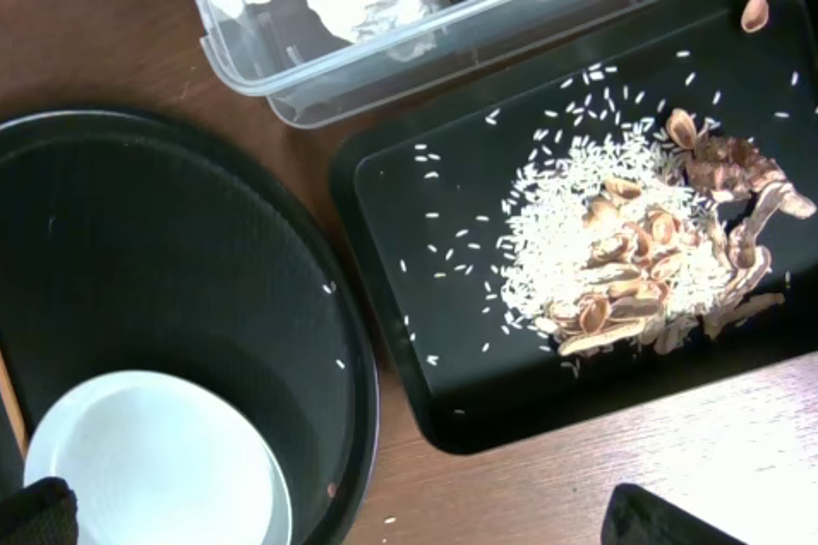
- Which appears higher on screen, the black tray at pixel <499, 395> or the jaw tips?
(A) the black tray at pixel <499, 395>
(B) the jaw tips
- A
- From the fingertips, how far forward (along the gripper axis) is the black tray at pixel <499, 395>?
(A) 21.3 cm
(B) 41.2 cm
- A
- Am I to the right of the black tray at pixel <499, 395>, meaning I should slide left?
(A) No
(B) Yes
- A
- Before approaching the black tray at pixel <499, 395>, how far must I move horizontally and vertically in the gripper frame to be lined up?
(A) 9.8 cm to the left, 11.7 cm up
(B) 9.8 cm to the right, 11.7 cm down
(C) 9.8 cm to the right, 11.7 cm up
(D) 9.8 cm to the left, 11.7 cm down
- B
